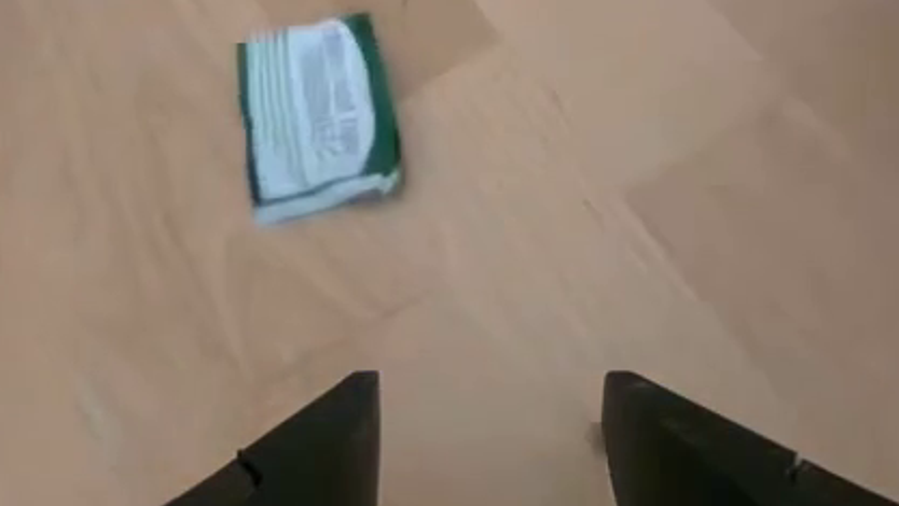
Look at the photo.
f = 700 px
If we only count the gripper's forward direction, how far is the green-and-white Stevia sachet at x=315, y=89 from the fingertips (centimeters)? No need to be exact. Approximately 8 cm.
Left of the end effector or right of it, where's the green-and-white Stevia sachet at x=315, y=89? Left.
